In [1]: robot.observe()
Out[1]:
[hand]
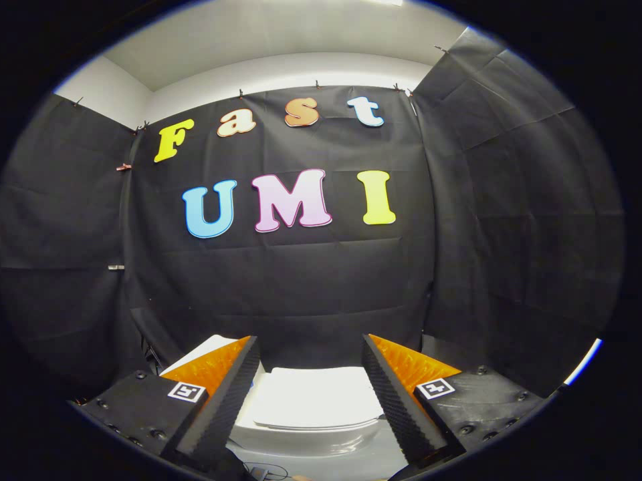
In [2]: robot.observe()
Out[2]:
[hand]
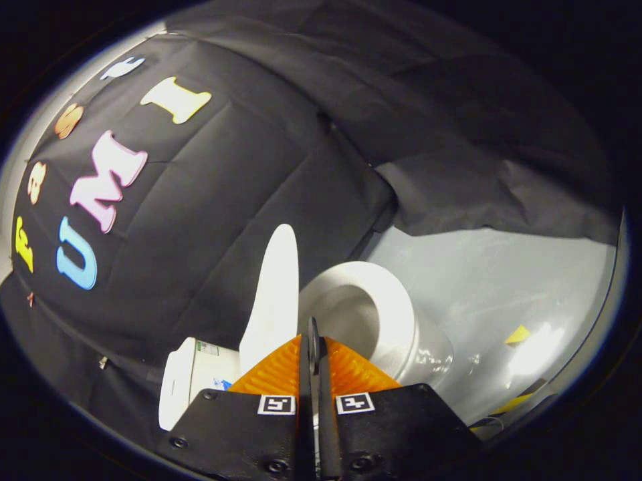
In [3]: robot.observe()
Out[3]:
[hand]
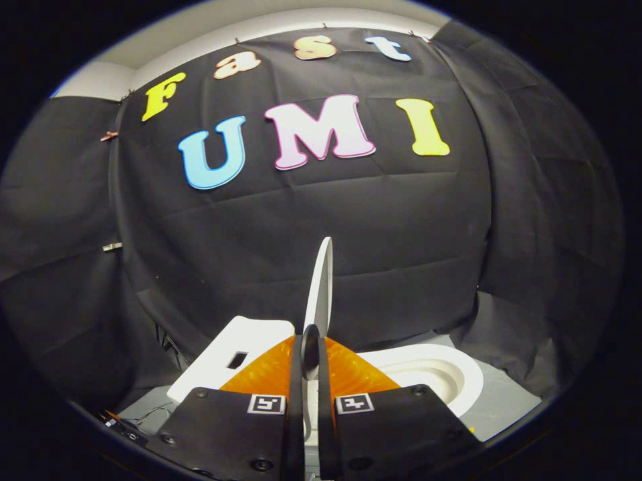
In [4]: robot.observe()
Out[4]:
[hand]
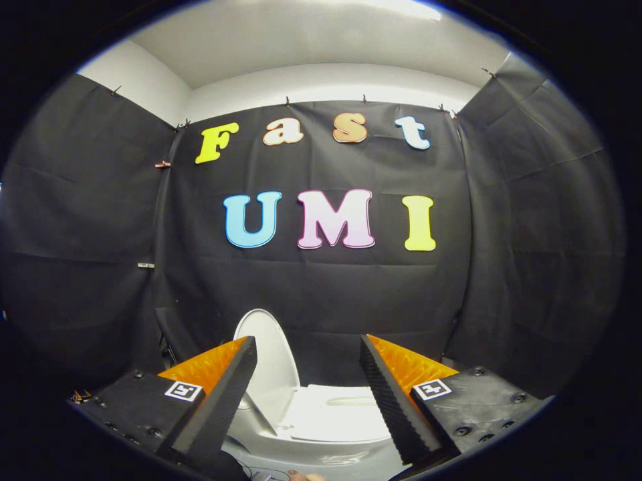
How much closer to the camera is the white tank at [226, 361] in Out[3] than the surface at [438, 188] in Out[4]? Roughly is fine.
26 inches.
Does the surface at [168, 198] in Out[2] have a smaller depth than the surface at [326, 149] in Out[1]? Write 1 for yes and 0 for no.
1
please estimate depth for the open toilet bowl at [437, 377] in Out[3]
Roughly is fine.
15 inches.
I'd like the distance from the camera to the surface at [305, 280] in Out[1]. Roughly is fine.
38 inches.
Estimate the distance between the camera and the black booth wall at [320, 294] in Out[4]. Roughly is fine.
38 inches.
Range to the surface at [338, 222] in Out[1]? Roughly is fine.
39 inches.
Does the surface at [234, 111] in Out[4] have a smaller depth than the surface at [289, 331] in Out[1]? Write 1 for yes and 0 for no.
0
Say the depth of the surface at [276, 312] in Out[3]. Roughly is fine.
33 inches.
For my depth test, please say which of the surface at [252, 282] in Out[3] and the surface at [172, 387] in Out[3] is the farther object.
The surface at [252, 282] in Out[3].
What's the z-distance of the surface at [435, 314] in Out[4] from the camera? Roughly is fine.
36 inches.
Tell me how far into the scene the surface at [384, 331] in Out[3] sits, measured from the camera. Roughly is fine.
34 inches.
